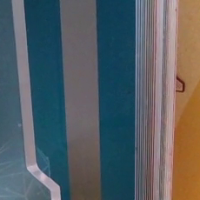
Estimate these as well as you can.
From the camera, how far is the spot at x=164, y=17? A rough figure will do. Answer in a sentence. The distance between the lens and the spot at x=164, y=17 is 81 mm.
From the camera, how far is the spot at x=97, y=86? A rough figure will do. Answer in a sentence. The distance between the lens and the spot at x=97, y=86 is 78 mm.
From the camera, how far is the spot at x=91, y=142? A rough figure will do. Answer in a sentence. The distance between the lens and the spot at x=91, y=142 is 80 mm.
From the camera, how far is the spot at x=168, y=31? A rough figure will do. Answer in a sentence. The distance between the lens and the spot at x=168, y=31 is 83 mm.
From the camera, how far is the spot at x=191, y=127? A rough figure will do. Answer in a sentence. The distance between the lens and the spot at x=191, y=127 is 98 mm.
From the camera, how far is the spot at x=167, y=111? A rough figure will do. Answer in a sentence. The distance between the lens and the spot at x=167, y=111 is 86 mm.
